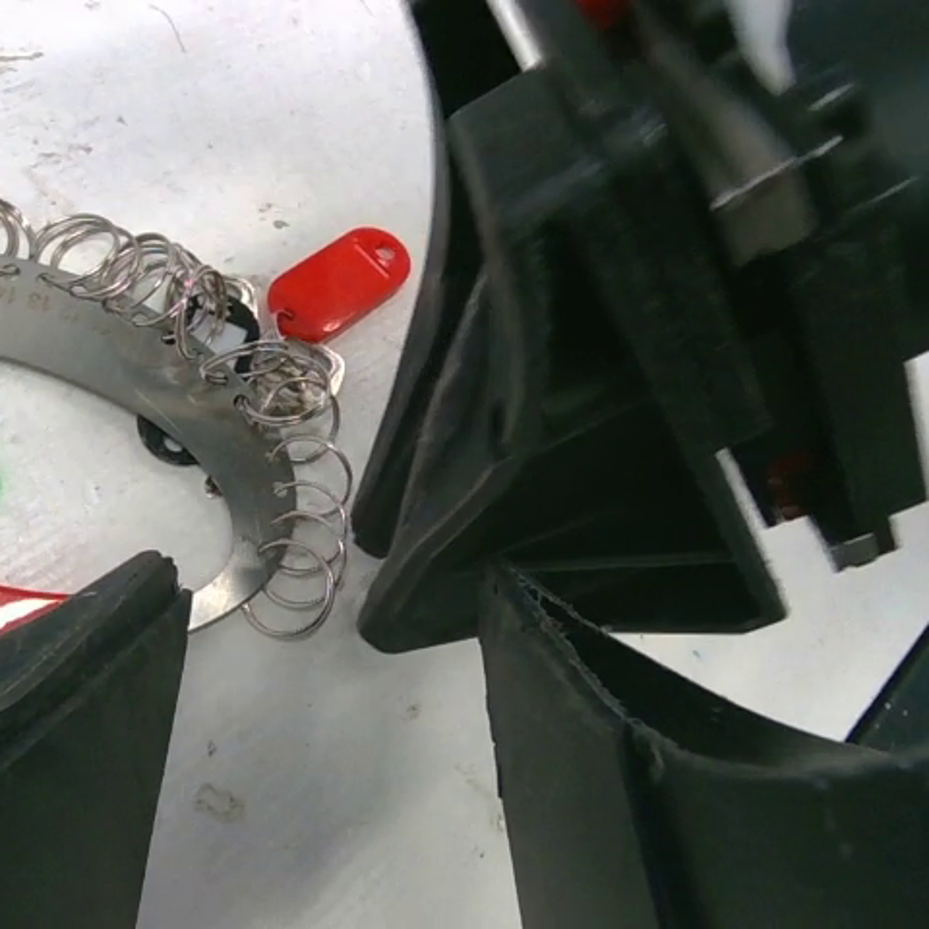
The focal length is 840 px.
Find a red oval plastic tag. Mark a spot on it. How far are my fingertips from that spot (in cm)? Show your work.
Where the fingertips would meet: at (326, 570), depth ≈ 14.9 cm
Red oval plastic tag: at (339, 283), depth ≈ 23.5 cm
Forward = object depth − fingertip depth = 23.5 − 14.9 = 8.6 cm
Right of the fingertips ≈ 0.1 cm
Down from the fingertips ≈ -7.1 cm
Straight-line distance = √(forward² + right² + down²) = √(8.6² + 0.1² + (-7.1)²) = 11.2 cm
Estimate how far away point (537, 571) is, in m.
0.146
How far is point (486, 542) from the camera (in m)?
0.144
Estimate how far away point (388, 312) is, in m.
0.242
